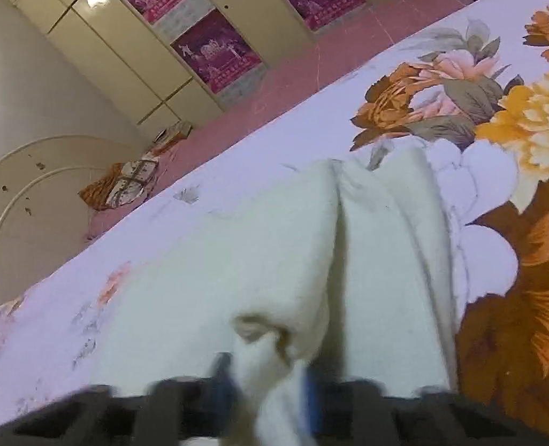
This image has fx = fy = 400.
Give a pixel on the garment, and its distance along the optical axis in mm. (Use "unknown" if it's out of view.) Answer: column 277, row 254, 174 millimetres
